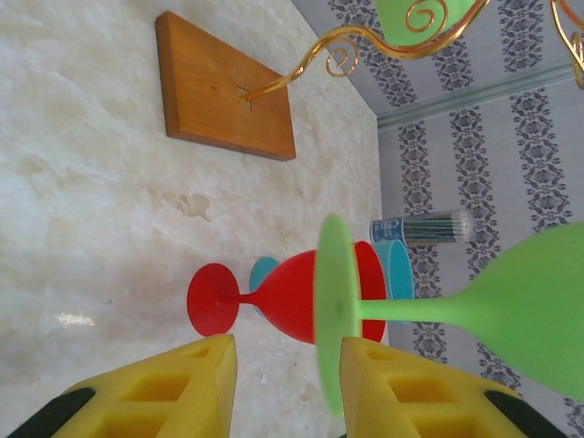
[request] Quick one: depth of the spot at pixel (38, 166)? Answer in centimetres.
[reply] 24.5 centimetres
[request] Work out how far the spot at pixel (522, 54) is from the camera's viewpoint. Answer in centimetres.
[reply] 76.9 centimetres
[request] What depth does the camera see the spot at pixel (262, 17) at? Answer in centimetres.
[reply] 52.5 centimetres
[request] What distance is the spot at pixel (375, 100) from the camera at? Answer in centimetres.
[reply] 92.9 centimetres
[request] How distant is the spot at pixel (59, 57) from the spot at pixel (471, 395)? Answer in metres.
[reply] 0.328 metres
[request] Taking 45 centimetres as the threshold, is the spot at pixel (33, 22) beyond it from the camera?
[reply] nope
